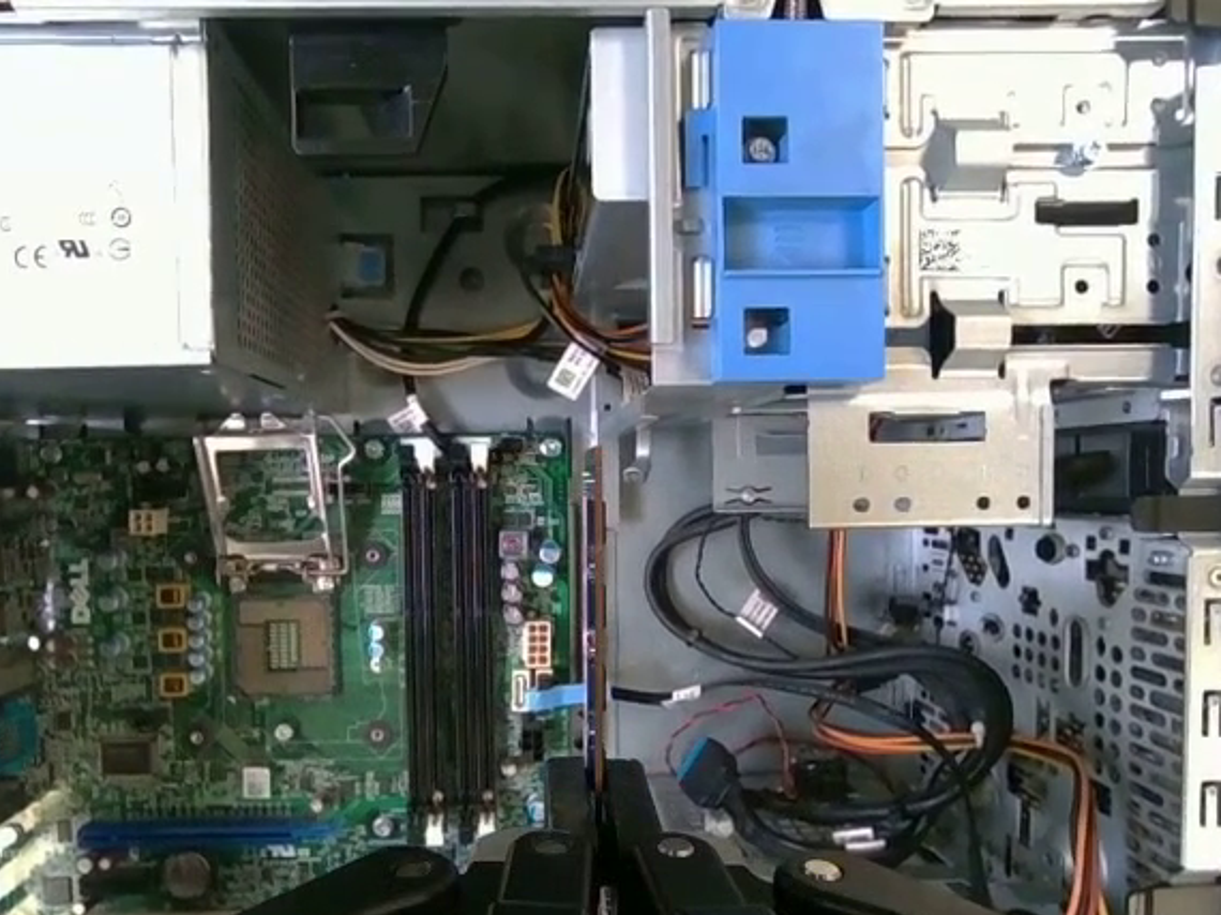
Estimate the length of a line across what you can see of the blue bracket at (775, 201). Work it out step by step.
Physical size: about 4.1 cm
Edges: (703, 202), (881, 200)
Size in the image = sqrt((881 - 703)^2 + (202 - 200)^2) = 178 px
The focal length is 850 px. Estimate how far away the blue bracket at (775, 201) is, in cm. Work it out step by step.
Depth = focal length * physical size / size in the image = 850 * 4.1 / 178 = 19.6 cm
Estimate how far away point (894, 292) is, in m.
0.203
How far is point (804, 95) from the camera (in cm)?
19.1
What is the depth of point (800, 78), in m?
0.191
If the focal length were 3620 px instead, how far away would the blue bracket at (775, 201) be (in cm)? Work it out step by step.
Depth = focal length * physical size / size in the image = 3620 * 4.1 / 178 = 83.4 cm
